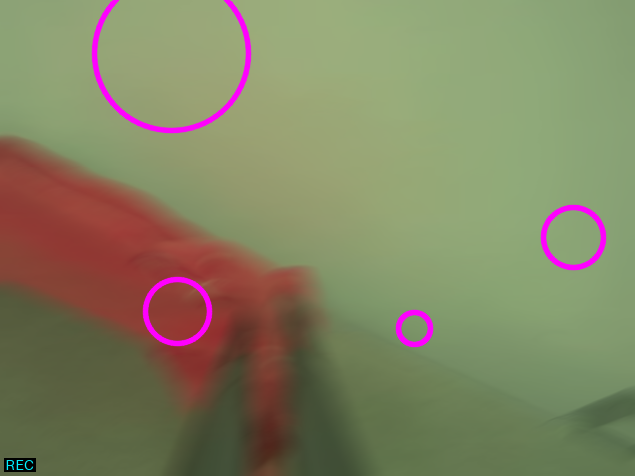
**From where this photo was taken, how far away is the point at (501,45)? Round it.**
24 centimetres

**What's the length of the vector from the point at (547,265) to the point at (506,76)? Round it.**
17 centimetres

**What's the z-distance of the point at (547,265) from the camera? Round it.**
34 centimetres

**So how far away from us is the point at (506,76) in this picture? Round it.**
25 centimetres

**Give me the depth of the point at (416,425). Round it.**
26 centimetres

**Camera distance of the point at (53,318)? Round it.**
24 centimetres

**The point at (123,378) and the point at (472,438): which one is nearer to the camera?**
the point at (123,378)

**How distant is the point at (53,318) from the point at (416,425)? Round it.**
27 centimetres

